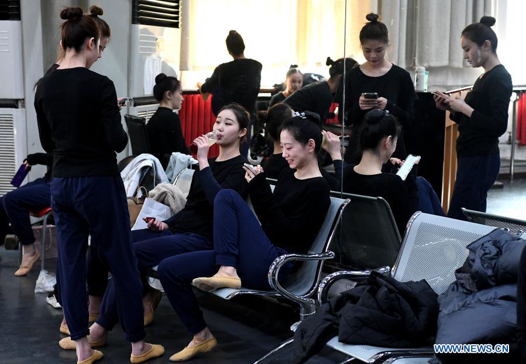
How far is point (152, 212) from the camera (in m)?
4.203
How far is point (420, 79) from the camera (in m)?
3.887
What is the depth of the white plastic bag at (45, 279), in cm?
471.9
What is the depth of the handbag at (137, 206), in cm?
443.0
